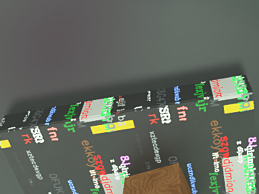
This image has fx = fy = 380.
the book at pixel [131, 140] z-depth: 0.285 metres.
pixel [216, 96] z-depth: 0.263 metres.
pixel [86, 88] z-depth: 0.295 metres.
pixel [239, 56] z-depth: 0.273 metres.
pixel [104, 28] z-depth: 0.271 metres.
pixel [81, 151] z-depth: 0.294 metres.
